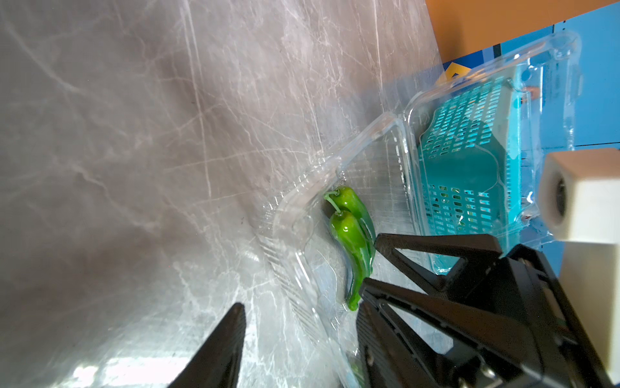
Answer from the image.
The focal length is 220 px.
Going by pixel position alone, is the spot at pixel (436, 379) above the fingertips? No.
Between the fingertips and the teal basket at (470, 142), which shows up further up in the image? The teal basket at (470, 142).
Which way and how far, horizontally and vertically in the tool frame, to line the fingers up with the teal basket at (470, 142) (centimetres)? Right: 19.4 cm / up: 2.2 cm.
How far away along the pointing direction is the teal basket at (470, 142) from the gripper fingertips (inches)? 7.3 in.
